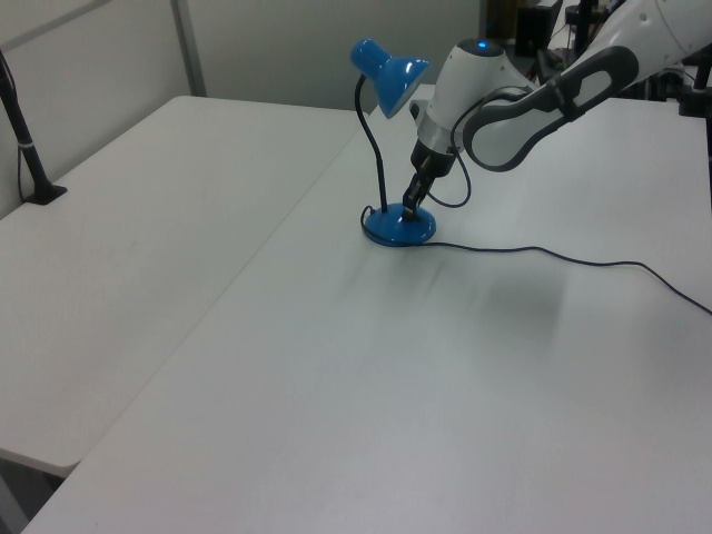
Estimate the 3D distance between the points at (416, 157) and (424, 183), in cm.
4.6
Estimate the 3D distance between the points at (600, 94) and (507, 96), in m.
0.146
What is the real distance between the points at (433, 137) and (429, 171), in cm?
6.9
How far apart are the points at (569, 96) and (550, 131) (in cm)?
5.6
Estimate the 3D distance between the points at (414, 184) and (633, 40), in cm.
42.0
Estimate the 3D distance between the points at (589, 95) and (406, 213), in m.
0.426
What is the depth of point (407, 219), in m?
1.256
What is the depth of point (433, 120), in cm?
109.1
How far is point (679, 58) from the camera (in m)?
0.893
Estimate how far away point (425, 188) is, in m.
1.195
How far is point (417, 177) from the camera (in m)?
1.166
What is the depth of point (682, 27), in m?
0.853
